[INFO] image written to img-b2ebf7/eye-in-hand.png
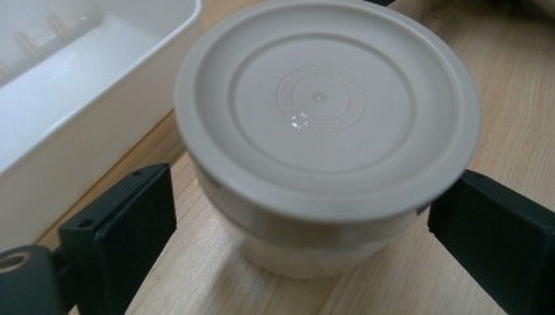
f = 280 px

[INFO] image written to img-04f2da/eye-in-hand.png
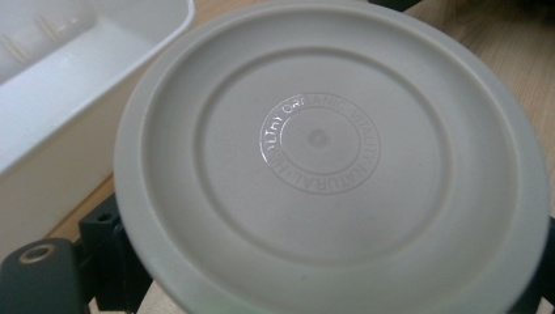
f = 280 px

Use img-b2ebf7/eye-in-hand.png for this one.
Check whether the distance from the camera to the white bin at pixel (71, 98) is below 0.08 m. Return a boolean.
False
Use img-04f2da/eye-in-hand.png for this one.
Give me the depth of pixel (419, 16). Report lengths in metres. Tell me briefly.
0.210 m or so.
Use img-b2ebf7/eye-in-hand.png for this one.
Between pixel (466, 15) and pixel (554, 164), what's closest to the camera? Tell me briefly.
That's pixel (554, 164).
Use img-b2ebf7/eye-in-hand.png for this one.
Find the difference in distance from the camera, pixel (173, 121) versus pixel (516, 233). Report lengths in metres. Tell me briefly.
About 0.116 m.
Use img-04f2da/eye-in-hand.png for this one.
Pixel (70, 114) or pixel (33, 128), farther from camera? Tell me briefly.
Looks like pixel (33, 128).
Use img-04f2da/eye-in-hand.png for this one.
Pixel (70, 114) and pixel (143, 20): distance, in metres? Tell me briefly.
I get 0.110 m.
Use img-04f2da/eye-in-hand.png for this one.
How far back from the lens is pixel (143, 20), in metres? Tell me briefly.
0.184 m from the camera.
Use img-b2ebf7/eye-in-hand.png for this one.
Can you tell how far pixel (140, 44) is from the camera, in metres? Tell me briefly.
Depth: 0.212 m.
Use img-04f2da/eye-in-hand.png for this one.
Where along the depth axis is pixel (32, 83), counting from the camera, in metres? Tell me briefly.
It's roughly 0.185 m from the lens.
